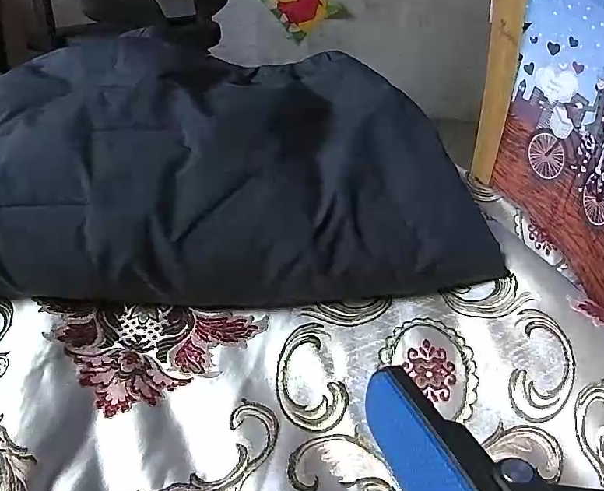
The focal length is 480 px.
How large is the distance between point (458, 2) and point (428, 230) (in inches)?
82.28

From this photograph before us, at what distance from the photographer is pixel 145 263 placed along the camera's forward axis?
275mm

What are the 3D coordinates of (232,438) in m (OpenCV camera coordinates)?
(-0.035, 0.109, 0.253)

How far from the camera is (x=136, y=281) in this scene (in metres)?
0.282

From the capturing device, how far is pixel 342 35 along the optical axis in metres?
1.935

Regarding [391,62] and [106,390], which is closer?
[106,390]

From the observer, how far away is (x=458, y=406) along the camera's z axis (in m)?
0.260

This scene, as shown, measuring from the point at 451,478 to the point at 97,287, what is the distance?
0.848 feet

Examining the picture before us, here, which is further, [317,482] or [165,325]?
[165,325]

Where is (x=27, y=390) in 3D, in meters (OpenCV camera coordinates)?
(-0.164, 0.093, 0.249)

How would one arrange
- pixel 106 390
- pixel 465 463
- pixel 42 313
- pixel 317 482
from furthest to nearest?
pixel 42 313 → pixel 106 390 → pixel 317 482 → pixel 465 463

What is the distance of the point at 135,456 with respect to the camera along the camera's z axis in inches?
9.29

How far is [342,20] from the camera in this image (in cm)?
190.2

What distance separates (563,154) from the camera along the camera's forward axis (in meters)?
0.888

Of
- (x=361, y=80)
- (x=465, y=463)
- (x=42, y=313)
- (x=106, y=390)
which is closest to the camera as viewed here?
(x=465, y=463)

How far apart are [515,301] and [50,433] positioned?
30.1 cm

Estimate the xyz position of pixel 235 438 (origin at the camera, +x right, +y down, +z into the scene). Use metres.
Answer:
(-0.033, 0.109, 0.253)

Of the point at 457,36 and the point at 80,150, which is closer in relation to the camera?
the point at 80,150

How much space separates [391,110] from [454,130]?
190.6 centimetres

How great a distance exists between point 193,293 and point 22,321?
0.133m

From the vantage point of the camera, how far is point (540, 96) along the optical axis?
904 mm

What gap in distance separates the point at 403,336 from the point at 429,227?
0.232 feet

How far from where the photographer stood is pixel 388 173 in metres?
0.326
